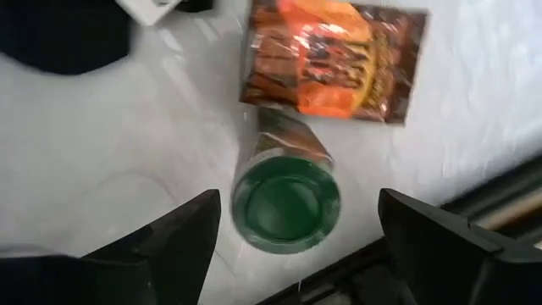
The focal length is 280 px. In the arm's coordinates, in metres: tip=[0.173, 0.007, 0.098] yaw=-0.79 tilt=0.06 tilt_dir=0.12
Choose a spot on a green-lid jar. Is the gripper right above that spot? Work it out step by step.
Green-lid jar: pixel (286, 202)
Going straight down, the gripper lands at: (301, 197)
Error right in the picture: about -0.006 m
Error up in the picture: about -0.002 m
Picture right, in the arm's axes = (cos(yaw), sin(yaw)) = (cos(-0.79), sin(-0.79)) = (0.704, -0.710)
Picture up, in the arm's axes = (-sin(yaw), cos(yaw)) = (0.710, 0.704)
Move = error right * picture right + error up * picture up = -0.006 * (0.704, -0.710) + (-0.002) * (0.710, 0.704) = (-0.006, 0.003) m
Target = tip + move = (0.173, 0.007) + (-0.006, 0.003) = (0.167, 0.010) m
Distance to move = sqrt((-0.006)^2 + 0.003^2) = 0.007 m
Lined up (within 0.02 m)? 0.007 < 0.02, so yes
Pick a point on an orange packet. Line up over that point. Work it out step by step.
Orange packet: pixel (334, 58)
Going straight down, the gripper lands at: (301, 197)
Error right in the picture: about 0.031 m
Error up in the picture: about 0.054 m
Picture right, in the arm's axes = (cos(yaw), sin(yaw)) = (cos(-0.79), sin(-0.79)) = (0.704, -0.710)
Picture up, in the arm's axes = (-sin(yaw), cos(yaw)) = (0.710, 0.704)
Move = error right * picture right + error up * picture up = 0.031 * (0.704, -0.710) + 0.054 * (0.710, 0.704) = (0.060, 0.016) m
Target = tip + move = (0.173, 0.007) + (0.060, 0.016) = (0.233, 0.023) m
Distance to move = sqrt(0.060^2 + 0.016^2) = 0.062 m
Lined up before the move (within 0.02 m)? 0.062 >= 0.02, so no
